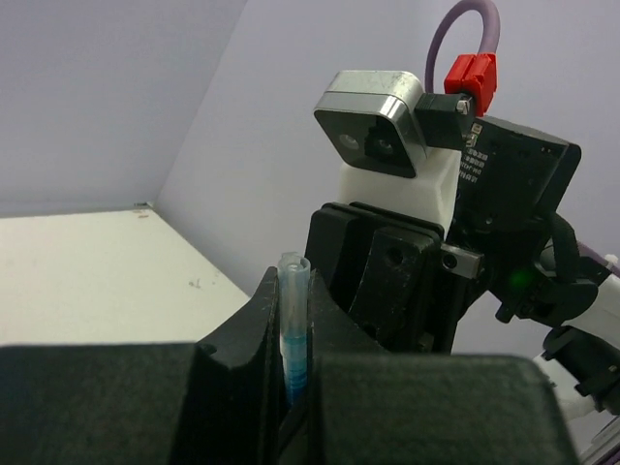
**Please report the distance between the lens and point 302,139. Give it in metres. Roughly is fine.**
0.79 metres

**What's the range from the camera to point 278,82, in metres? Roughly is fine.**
0.80 metres

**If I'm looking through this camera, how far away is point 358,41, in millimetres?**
720 millimetres

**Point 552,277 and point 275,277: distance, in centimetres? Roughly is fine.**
19 centimetres

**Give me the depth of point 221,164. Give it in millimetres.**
886 millimetres

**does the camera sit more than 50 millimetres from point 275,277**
yes

